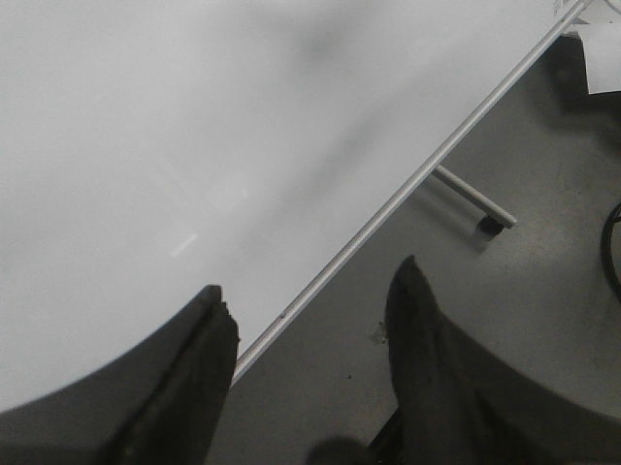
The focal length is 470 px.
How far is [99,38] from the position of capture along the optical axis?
277mm

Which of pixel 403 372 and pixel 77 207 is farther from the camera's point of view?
pixel 77 207

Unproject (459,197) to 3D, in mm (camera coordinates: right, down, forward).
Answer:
(400, -37, 1289)

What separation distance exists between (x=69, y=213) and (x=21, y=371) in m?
0.10

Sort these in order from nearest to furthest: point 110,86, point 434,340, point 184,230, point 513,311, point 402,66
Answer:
point 434,340, point 110,86, point 184,230, point 402,66, point 513,311

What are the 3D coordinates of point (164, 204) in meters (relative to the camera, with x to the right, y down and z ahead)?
(-0.102, -0.004, 0.333)

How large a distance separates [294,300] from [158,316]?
13.5 centimetres

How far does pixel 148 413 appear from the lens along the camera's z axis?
0.07 m

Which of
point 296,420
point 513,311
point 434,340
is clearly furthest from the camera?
point 513,311

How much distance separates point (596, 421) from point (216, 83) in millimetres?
311

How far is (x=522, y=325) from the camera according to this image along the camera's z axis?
1.16 meters

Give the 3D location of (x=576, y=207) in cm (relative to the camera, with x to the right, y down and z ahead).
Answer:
(71.9, -0.9, 129.9)

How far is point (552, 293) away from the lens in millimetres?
1196

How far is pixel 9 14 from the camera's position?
0.802ft

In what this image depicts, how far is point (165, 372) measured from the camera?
78mm

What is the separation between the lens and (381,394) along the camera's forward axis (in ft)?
3.51

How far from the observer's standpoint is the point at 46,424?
0.06 metres

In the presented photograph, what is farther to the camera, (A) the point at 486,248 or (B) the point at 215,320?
(A) the point at 486,248

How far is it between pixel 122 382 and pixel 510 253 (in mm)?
1276

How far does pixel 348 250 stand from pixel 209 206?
170 millimetres

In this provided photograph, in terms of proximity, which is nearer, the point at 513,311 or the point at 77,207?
the point at 77,207

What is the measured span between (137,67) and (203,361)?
0.812ft

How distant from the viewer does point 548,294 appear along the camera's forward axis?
1194mm
